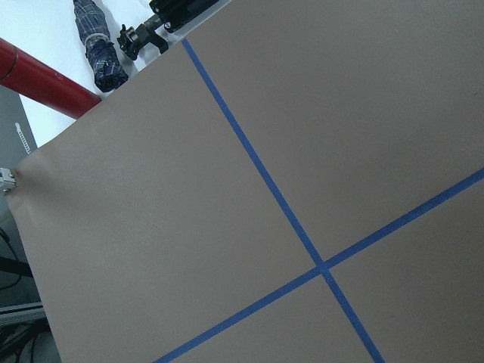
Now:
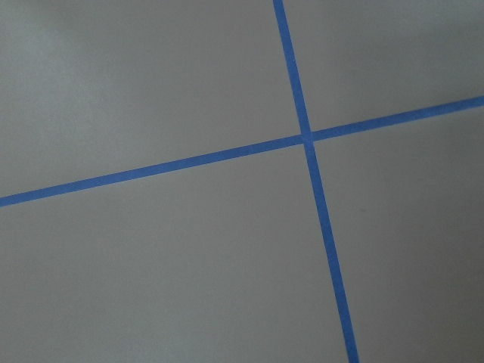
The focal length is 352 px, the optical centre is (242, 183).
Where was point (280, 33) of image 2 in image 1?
[272, 192]
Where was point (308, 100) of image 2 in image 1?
[311, 236]
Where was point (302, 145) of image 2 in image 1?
[320, 275]
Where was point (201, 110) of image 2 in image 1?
[233, 271]
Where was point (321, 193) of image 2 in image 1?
[352, 312]
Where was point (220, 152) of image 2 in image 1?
[258, 301]
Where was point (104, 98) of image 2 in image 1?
[160, 285]
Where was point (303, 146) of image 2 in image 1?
[322, 276]
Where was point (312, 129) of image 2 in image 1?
[324, 260]
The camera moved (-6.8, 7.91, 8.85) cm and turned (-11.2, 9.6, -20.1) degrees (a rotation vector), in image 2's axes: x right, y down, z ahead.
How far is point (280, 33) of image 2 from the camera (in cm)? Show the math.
Match in image 1: (272, 192)
Lens distortion: small
Corrected for the turn = (272, 192) rotated by (11.2, -9.6, 20.1) degrees = (221, 123)
Parallax in y = 123 - 33 = 90 px
Pixels from centre = 123 - 183 = -60 px
Depth = (focal length * move down - pixels from centre * move ahead) / parallax = (352 * 7.91 - (-60) * 8.85) / 90 = (2784.32 - (-531)) / 90 = 3315.32 / 90 = 36.8 cm
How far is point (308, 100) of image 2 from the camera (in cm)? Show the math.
Match in image 1: (311, 236)
Lens distortion: small
Corrected for the turn = (311, 236) rotated by (11.2, -9.6, 20.1) degrees = (242, 177)
Parallax in y = 177 - 100 = 77 px
Pixels from centre = 177 - 183 = -6 px
Depth = (focal length * move down - pixels from centre * move ahead) / parallax = (352 * 7.91 - (-6) * 8.85) / 77 = (2784.32 - (-53.1)) / 77 = 2837.42 / 77 = 36.8 cm
